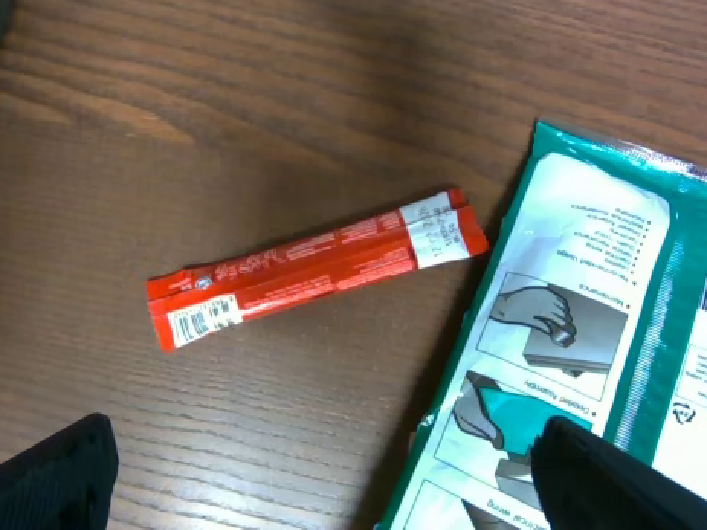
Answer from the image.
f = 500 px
Depth reading at the spot at pixel (252, 243)?

~23.4 cm

Looking at this photo, is the spot at pixel (503, 40) or the spot at pixel (594, 261) farther from where the picture was taken?

The spot at pixel (503, 40)

What's the depth of the spot at pixel (522, 339) in this frame?

~21.0 cm

How much is the distance from the spot at pixel (439, 407) to the spot at pixel (522, 339)?

~4.5 cm

does the spot at pixel (52, 43) sit further than 10 cm away from the lens
Answer yes or no.

Yes

distance camera the spot at pixel (439, 407)

~20.9 cm

How much distance separates the camera from the spot at pixel (558, 260)?

~21.9 cm

How far is the spot at pixel (594, 261) located from the spot at pixel (252, 243)?

~15.2 cm

